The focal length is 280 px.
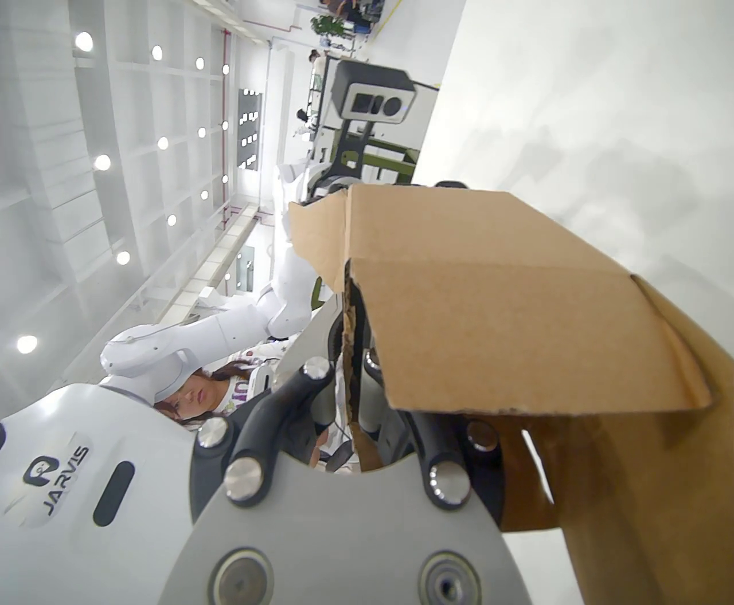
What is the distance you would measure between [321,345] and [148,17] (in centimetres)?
622.0

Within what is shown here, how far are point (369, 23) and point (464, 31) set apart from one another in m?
4.794

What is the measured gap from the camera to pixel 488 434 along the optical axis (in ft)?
0.220

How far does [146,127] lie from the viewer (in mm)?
4151

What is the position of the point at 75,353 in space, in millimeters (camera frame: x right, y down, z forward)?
(-4226, 999, 3675)

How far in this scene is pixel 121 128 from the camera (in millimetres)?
3769

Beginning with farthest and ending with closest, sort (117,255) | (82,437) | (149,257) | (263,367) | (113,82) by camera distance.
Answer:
(149,257) > (117,255) > (113,82) > (263,367) > (82,437)

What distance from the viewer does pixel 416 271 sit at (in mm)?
77

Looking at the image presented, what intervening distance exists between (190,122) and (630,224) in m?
6.680

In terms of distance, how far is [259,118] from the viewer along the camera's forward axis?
5607mm

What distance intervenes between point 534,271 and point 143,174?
230.33 inches

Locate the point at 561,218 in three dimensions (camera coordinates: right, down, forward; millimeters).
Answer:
(173, -59, 232)

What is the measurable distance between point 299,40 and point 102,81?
332.9 centimetres

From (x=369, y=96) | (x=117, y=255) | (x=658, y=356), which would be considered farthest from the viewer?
(x=117, y=255)

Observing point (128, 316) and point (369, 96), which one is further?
point (128, 316)

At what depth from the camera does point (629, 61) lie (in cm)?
17.8

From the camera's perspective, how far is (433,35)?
1974mm

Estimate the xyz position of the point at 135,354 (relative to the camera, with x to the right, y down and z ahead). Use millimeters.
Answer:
(-386, 117, 439)

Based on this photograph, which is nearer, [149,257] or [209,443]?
[209,443]

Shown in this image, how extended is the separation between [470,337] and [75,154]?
5.572 metres

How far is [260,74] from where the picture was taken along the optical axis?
5291 mm

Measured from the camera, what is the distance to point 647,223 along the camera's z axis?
0.543ft

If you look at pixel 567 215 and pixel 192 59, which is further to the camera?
pixel 192 59
